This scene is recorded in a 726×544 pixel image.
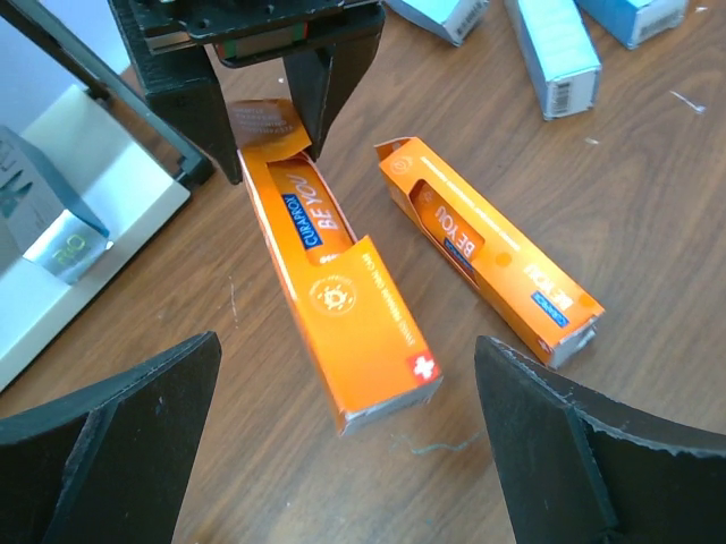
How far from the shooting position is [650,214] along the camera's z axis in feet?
0.853

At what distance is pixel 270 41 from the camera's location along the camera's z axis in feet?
0.474

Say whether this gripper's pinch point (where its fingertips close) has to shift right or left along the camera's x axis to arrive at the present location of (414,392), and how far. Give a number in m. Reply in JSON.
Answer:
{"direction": "right", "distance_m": 0.023}

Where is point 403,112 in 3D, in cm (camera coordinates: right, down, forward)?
(2.6, -13.0, 35.3)

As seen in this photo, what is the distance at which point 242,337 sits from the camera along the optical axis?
315 mm

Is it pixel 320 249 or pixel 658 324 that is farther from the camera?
pixel 658 324

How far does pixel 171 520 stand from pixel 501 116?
12.29 inches

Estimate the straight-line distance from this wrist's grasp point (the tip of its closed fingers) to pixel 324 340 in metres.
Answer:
0.008

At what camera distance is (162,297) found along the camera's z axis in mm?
354

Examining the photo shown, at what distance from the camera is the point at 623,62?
30.8 cm

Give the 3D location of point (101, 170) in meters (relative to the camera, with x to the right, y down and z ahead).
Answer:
(-0.248, -0.097, 0.403)

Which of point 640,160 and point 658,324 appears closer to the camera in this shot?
point 658,324

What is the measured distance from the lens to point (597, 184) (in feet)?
0.912

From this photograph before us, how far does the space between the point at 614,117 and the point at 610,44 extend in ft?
0.220

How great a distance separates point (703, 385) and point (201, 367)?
0.235 m

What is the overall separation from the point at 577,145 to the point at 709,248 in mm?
101

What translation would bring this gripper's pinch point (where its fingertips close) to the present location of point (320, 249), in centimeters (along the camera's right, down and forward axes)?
(-1.1, -3.4, 2.2)

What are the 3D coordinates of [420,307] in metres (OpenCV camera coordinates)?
(0.032, 0.020, 0.282)

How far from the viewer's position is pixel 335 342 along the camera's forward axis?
0.149m

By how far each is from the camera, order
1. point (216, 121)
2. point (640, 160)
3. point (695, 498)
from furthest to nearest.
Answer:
point (640, 160), point (216, 121), point (695, 498)

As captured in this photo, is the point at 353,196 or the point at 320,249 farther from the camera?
the point at 353,196

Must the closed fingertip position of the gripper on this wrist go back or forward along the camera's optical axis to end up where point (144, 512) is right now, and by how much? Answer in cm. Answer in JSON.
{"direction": "back", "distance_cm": 4.8}

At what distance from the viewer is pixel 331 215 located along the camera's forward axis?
185mm

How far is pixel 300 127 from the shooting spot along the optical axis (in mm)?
211

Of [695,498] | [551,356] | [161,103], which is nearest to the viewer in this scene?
[695,498]

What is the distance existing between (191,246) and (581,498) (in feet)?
1.150

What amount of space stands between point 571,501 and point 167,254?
363 millimetres
